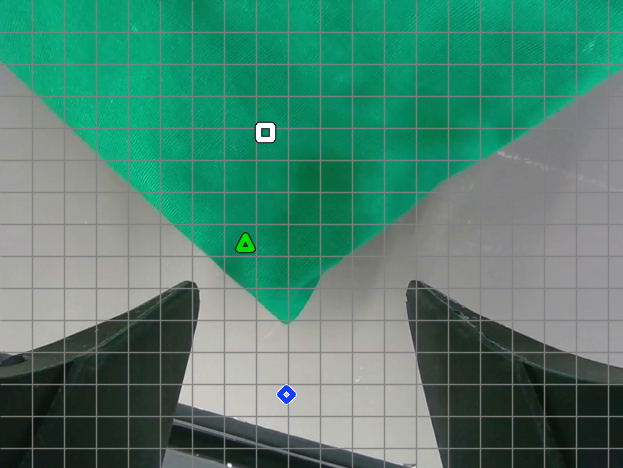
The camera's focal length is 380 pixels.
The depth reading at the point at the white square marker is 0.12 metres.
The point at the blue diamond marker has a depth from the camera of 0.21 metres.
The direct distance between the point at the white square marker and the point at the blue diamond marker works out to 0.15 metres.
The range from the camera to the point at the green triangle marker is 0.13 metres.
